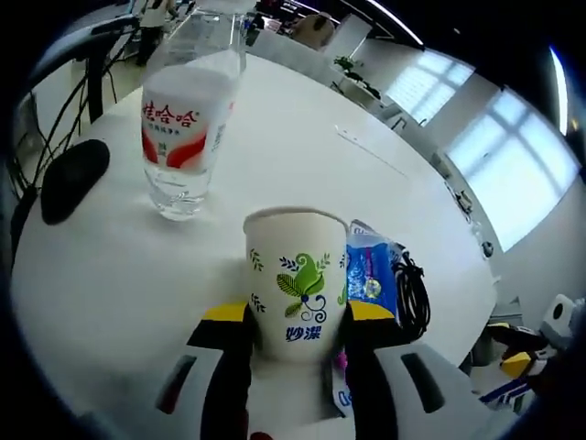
Looking through the camera, the white paper cup @ <293, 280> is about 0.086 m away.
Looking through the camera, the white round table @ <275, 137> is about 0.285 m away.
Looking through the camera, the blue plastic packet @ <370, 273> is about 0.178 m away.
Looking through the camera, pixel <250, 234> is about 0.102 m away.
Looking through the camera, pixel <345, 181> is about 0.313 m away.
Looking through the camera, pixel <407, 103> is about 2.920 m away.
The camera sees pixel <257, 321> at a depth of 0.089 m.
